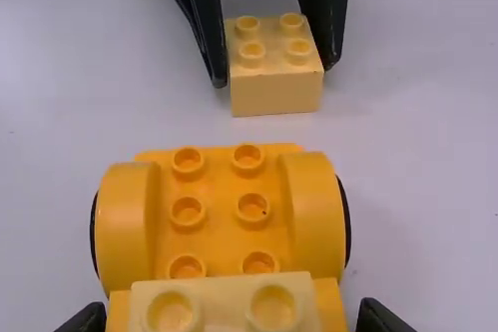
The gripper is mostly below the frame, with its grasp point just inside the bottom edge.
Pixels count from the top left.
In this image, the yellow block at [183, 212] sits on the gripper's left.
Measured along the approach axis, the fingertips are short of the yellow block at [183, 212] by 1.4cm.
